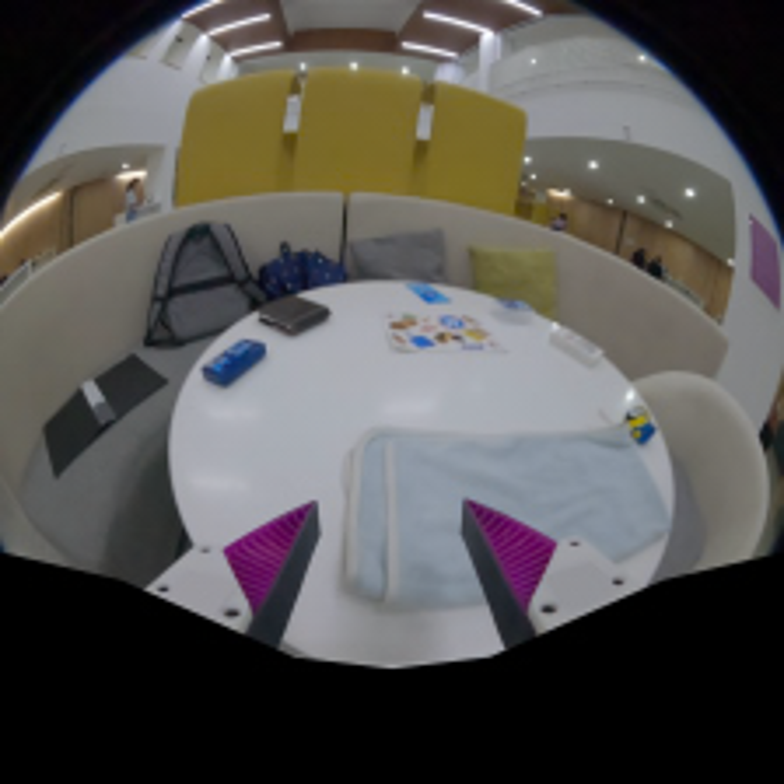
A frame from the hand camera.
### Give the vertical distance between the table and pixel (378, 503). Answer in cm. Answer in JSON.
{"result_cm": 0.0}

